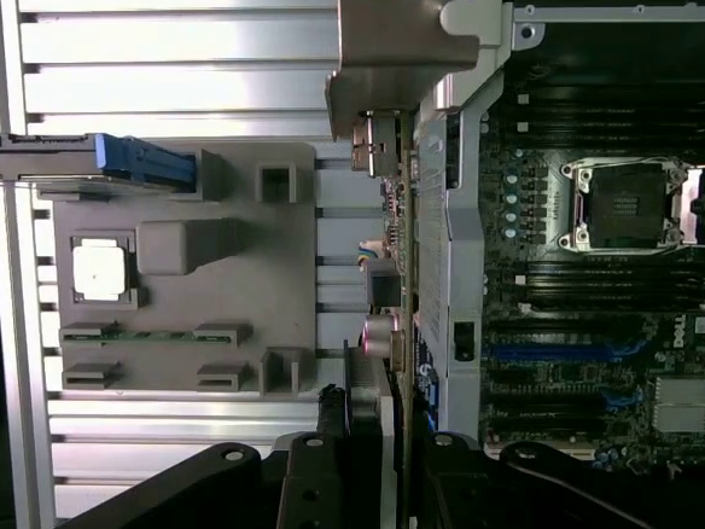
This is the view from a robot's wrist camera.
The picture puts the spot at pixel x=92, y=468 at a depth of 42.1 cm.
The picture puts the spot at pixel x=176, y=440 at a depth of 41.6 cm.
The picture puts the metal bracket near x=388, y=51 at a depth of 9.1 cm.
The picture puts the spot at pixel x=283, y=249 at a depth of 39.1 cm.
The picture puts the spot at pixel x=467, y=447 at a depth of 10.8 cm.
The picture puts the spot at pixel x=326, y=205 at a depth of 39.3 cm.
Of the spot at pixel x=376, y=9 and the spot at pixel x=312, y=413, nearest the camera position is the spot at pixel x=376, y=9.
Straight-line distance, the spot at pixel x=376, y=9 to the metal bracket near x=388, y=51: 0.8 cm.
